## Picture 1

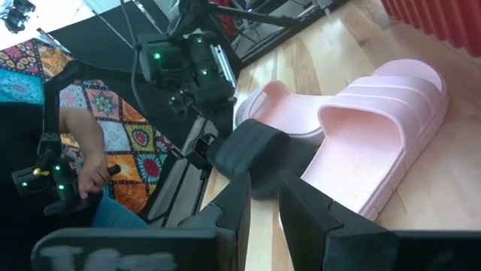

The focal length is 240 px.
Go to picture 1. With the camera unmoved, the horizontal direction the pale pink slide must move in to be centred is left.
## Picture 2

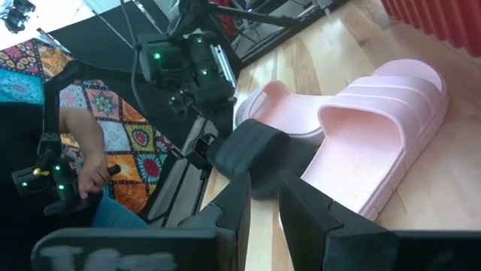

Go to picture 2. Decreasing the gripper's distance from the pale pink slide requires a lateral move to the right.
